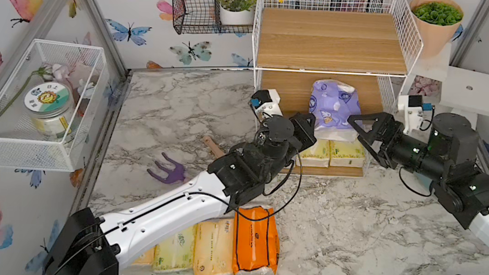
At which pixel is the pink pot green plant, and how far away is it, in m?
(439, 21), 0.851 m
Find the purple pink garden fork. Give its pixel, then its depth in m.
(173, 176), 0.971 m
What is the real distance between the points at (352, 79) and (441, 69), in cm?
25.6
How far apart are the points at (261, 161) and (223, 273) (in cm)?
37.2
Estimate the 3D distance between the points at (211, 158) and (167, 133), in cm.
17.2
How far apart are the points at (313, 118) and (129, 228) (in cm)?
43.1
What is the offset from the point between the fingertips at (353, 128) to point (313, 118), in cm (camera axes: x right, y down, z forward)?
-8.1, -2.0, 2.6
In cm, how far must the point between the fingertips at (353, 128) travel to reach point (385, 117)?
10.0
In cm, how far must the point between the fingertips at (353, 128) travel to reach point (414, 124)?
11.8
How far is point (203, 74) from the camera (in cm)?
122.9
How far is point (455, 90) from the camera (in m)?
0.968
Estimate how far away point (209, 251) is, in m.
0.803
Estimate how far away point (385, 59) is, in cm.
68.7
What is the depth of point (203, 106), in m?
1.134
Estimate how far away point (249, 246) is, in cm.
78.1
